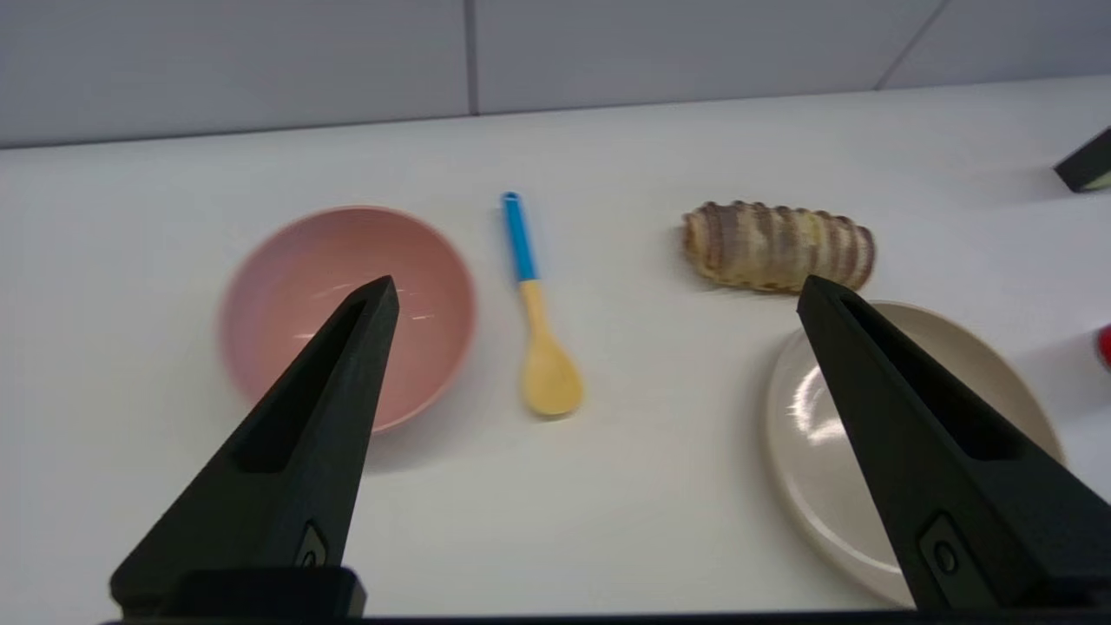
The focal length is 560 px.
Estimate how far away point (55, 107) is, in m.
0.424
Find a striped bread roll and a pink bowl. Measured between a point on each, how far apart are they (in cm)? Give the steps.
Striped bread roll: pixel (758, 246), depth ≈ 42.8 cm
Pink bowl: pixel (352, 244), depth ≈ 38.2 cm
Difference across the image ≈ 29.3 cm
Depth difference = 42.8 - 38.2 = 4.6 cm
Straight-line distance = sqrt(difference across the image^2 + depth difference^2) = sqrt(29.3^2 + 4.6^2) = 29.7 cm
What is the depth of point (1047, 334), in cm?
46.5
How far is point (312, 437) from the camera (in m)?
0.078
